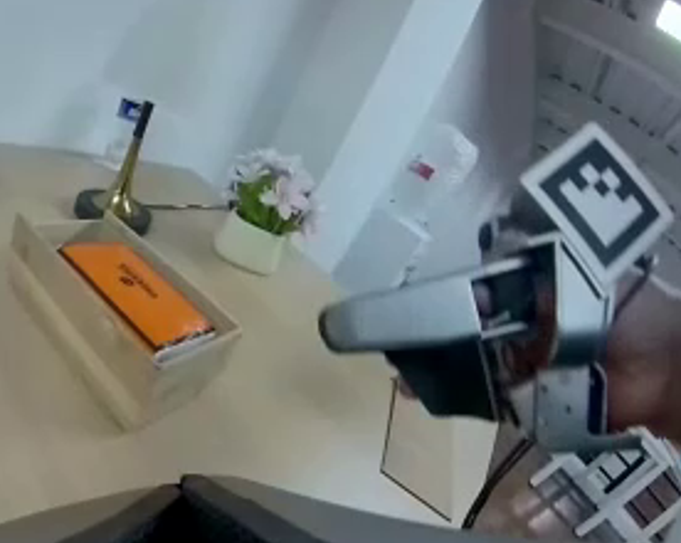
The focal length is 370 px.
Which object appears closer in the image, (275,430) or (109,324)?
(109,324)

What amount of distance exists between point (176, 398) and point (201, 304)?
8.8 centimetres

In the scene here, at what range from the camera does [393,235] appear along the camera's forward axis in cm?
161.3

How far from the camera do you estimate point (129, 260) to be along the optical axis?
0.29m

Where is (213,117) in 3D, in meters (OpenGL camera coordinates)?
(-0.287, 0.389, -0.858)

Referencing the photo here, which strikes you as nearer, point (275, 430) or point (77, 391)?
point (77, 391)

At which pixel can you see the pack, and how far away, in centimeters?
(129, 294), 25.0 centimeters

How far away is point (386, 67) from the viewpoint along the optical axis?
100.4 centimetres

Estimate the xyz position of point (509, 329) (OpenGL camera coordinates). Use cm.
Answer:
(8.9, -2.8, -20.4)

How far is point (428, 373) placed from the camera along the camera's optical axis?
0.712ft

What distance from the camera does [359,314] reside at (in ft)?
0.66

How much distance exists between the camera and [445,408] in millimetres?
225

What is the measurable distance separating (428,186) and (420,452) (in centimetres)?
137.3

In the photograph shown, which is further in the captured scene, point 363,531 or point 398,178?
point 398,178

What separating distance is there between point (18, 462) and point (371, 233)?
5.019 feet

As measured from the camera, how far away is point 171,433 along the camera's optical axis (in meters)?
0.25

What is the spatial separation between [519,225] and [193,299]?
0.827 feet

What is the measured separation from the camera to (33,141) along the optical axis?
1.659 ft
